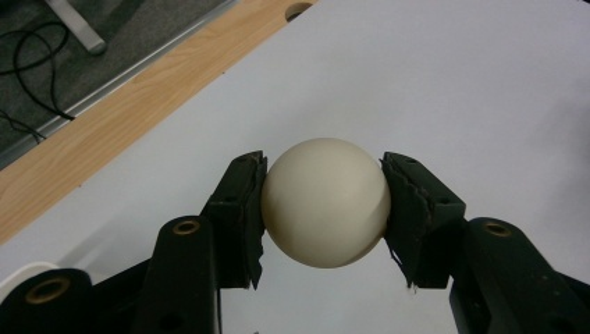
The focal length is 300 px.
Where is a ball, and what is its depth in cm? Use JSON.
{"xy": [326, 199], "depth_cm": 8.4}
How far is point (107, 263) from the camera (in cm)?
28.3
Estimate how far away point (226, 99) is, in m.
0.352
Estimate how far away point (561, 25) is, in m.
0.384
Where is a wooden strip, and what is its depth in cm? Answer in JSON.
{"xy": [54, 169], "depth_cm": 34.7}
